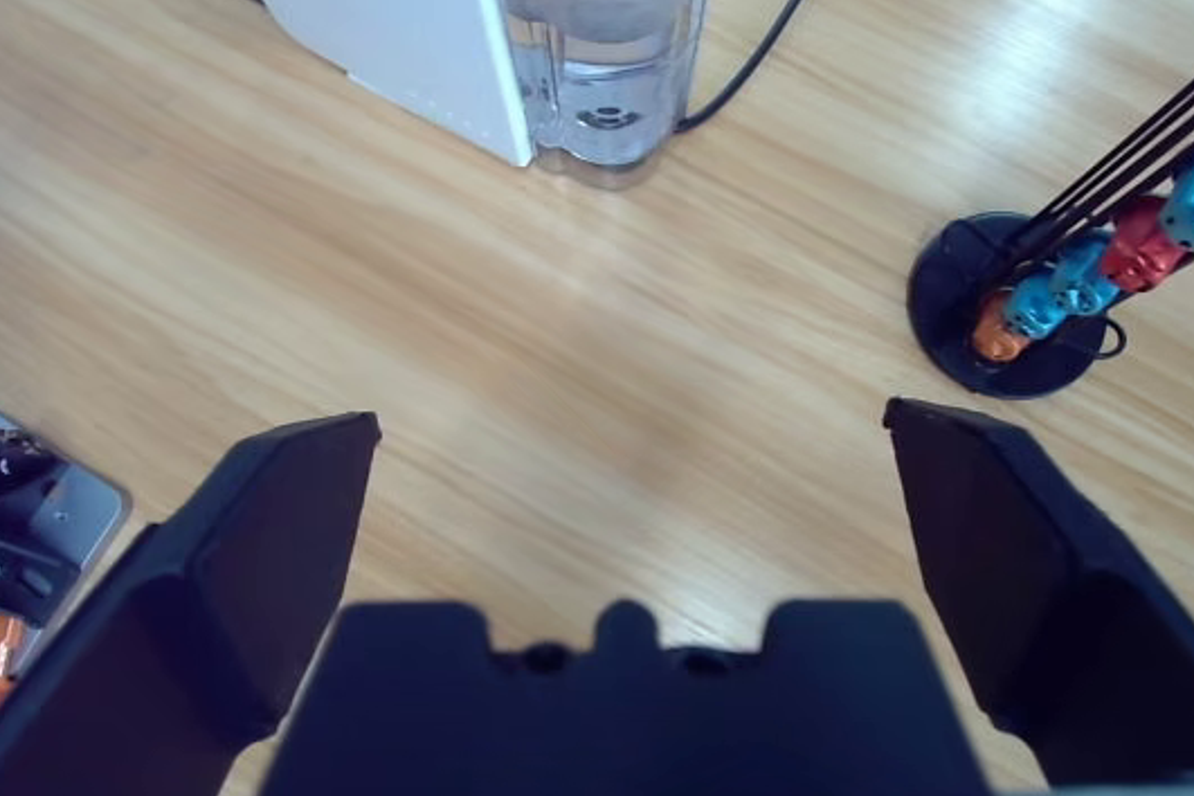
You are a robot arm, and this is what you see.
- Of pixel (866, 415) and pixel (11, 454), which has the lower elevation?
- It's pixel (866, 415).
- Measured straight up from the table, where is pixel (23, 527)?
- Its height is 1.9 cm.
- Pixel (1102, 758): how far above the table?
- It's 28.6 cm up.
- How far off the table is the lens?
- It's 36.2 cm up.
